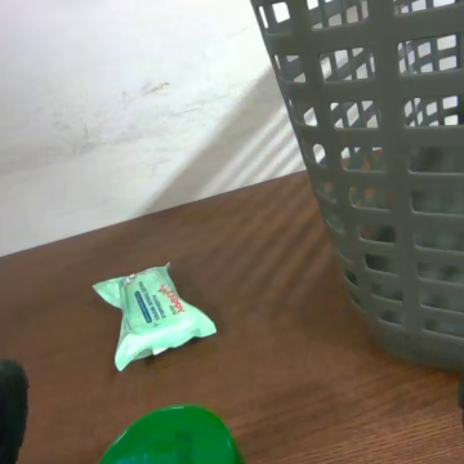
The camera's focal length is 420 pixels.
forward distance from fingertips along the gripper's pointing direction to the green-lidded jar:
5.8 centimetres.
forward reach from the jaw tips to the wipes packet:
21.4 centimetres.
the green-lidded jar L/R of the fingertips:
Left.
